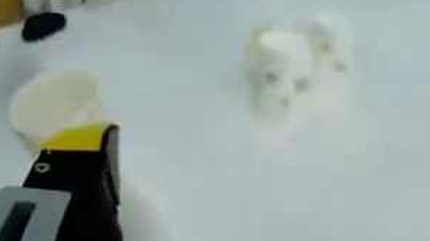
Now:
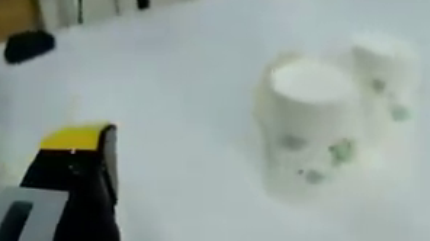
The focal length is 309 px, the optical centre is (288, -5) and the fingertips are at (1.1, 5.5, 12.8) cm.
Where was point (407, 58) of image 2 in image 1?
[373, 45]
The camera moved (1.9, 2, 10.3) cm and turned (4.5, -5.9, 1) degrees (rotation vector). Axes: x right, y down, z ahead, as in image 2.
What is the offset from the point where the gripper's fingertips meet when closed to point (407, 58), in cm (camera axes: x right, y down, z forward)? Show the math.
Same point in image 1: (373, 45)
Lens distortion: too large to triangulate
Depth by eye ≈ 20.3 cm
Right of the camera ≈ 8.4 cm
Down from the camera ≈ 4.4 cm
From the fingertips = (right, down, depth) − fingertips = (8.4, 4.4, 20.3) − (1.1, 5.5, 12.8) = (7.3, -1.1, 7.5) cm
Between the fingers? no
